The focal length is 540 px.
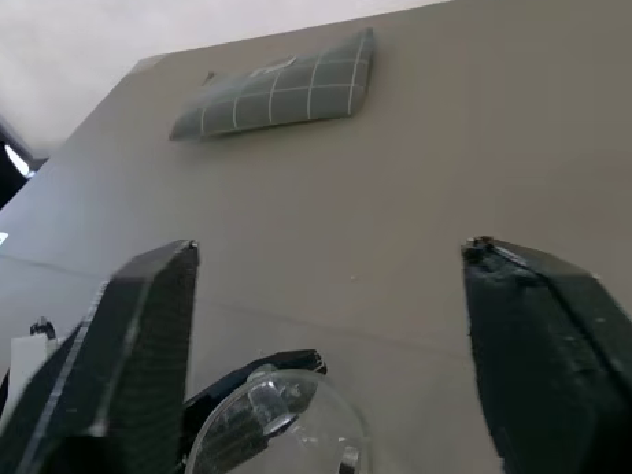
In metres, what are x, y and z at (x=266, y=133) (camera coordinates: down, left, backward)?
(-0.106, 0.051, -0.549)

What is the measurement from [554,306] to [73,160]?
2.500 feet

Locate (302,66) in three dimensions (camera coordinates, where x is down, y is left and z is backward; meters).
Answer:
(-0.170, 0.014, -0.531)

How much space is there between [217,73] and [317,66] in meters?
0.23

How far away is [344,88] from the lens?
50.6 cm

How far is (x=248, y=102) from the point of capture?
0.55 metres

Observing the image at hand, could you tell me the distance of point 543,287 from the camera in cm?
7.8

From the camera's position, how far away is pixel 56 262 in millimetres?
558

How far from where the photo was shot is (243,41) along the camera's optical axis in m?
0.74

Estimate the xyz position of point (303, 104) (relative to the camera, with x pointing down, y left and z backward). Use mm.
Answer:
(-129, 12, -522)

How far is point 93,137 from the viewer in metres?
0.75

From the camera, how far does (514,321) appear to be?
8.0 cm

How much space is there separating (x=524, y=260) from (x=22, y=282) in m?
0.59

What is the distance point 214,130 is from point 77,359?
0.53 meters

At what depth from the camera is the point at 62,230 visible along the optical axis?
604 millimetres

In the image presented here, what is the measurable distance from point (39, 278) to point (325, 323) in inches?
14.03

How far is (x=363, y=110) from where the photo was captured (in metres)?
0.51
